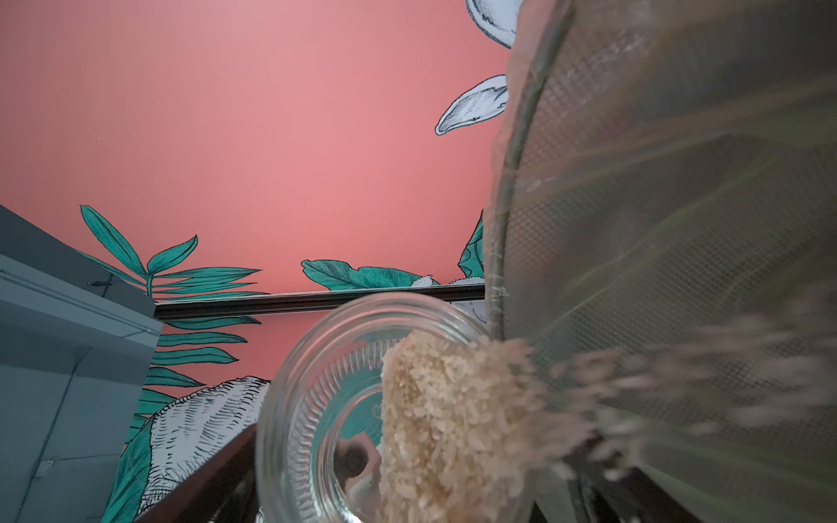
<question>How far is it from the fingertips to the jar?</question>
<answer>3.7 cm</answer>
